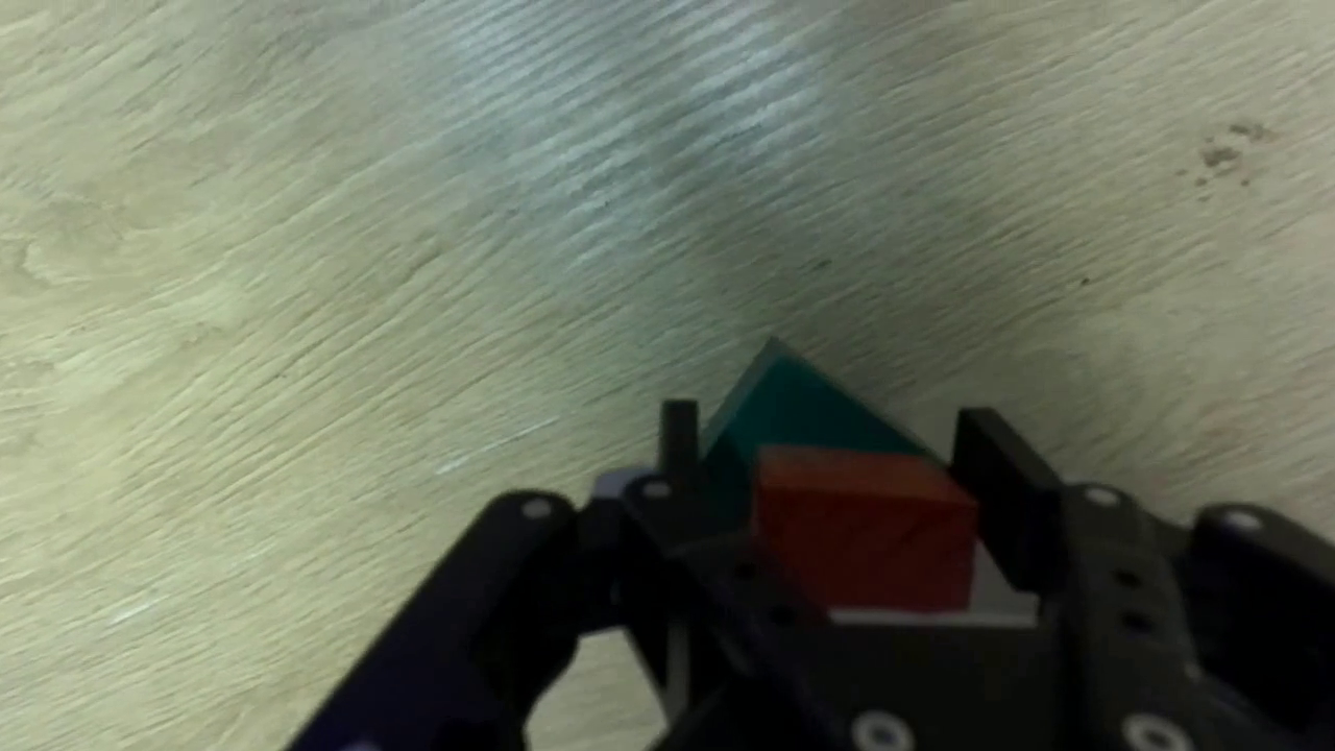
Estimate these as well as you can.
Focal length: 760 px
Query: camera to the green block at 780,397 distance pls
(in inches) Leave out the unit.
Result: 6.9
